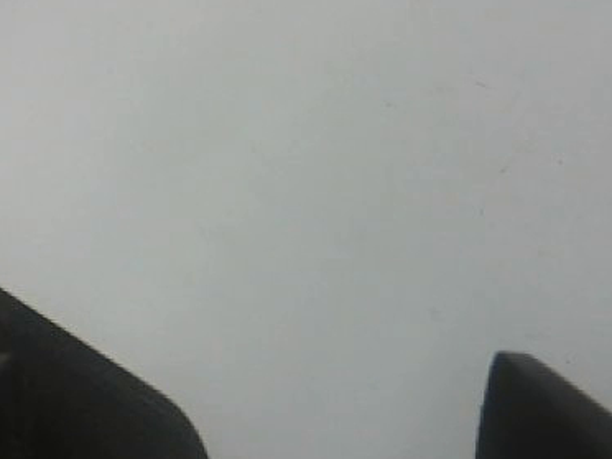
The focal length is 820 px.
Q: Quick one: depth of the spot at pixel (119, 134)?
A) 69.5 cm B) 38.4 cm C) 11.8 cm D) 21.3 cm
A: B
Q: Quick one: depth of the spot at pixel (502, 66)?
A) 8.4 cm B) 84.2 cm C) 18.1 cm D) 39.0 cm
A: D
Q: Quick one: depth of the spot at pixel (185, 155)?
A) 24.9 cm B) 10.6 cm C) 16.2 cm D) 38.1 cm
A: D
Q: Quick one: depth of the spot at pixel (449, 448)?
A) 17.2 cm B) 71.2 cm C) 8.5 cm D) 35.0 cm
A: D
